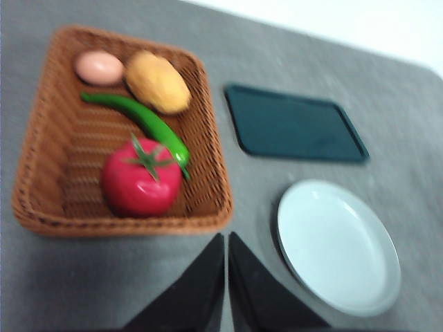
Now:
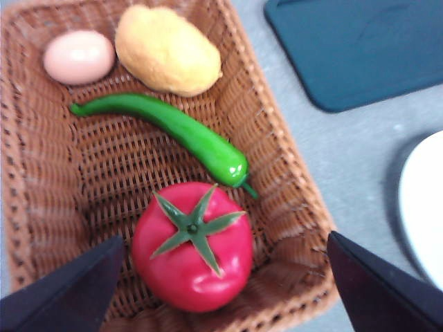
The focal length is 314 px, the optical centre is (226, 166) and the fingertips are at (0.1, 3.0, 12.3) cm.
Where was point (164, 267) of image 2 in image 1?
[124, 173]
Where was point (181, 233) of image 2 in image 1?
[140, 159]
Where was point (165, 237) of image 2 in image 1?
[130, 158]
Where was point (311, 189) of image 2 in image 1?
[224, 173]
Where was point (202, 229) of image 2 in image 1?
[153, 162]
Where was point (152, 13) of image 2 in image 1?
[155, 57]
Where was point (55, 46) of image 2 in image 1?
[86, 55]
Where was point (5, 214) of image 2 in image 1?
[30, 132]
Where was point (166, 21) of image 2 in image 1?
[163, 64]
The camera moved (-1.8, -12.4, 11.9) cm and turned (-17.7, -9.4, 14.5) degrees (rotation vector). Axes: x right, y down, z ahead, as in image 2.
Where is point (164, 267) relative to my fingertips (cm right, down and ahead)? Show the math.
Same point in image 1: (124, 173)
Lens distortion: small
With the camera's turn undone = (124, 173) rotated by (17.7, 9.4, -14.5) degrees = (169, 95)
Shift in y = 95 - 267 = -172 px
Pixels from centre = 95 - 166 = -71 px
Depth = (focal length * move down - pixels from centre * move ahead) / shift = (314 * (-12.4) - (-71) * 11.9) / (-172) = (-3893.6 - (-844.9)) / (-172) = -3048.7 / (-172) = 17.7 cm
Right of the camera = (x - centre x) * depth / focal length = (164 - 226) * 17.7 / 314 = -3.5 cm
Down from the camera = (y - centre y) * depth / focal length = (267 - 166) * 17.7 / 314 = 5.7 cm
Offset = (right, down, depth) - fingertips = (-3.5, 5.7, 17.7) - (0.1, 3.0, 12.3) = (-3.6, 2.7, 5.4) cm
Between the fingers? no
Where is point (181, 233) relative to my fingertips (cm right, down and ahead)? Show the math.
Same point in image 1: (140, 159)
Lens distortion: small
With the camera's turn undone = (140, 159) rotated by (17.7, 9.4, -14.5) degrees = (179, 77)
Shift in y = 77 - 233 = -156 px
Pixels from centre = 77 - 166 = -89 px
Depth = (focal length * move down - pixels from centre * move ahead) / shift = (314 * (-12.4) - (-89) * 11.9) / (-156) = (-3893.6 - (-1059.1)) / (-156) = -2834.5 / (-156) = 18.2 cm
Right of the camera = (x - centre x) * depth / focal length = (181 - 226) * 18.2 / 314 = -2.6 cm
Down from the camera = (y - centre y) * depth / focal length = (233 - 166) * 18.2 / 314 = 3.9 cm
Offset = (right, down, depth) - fingertips = (-2.6, 3.9, 18.2) - (0.1, 3.0, 12.3) = (-2.7, 0.9, 5.9) cm
Between the fingers? no
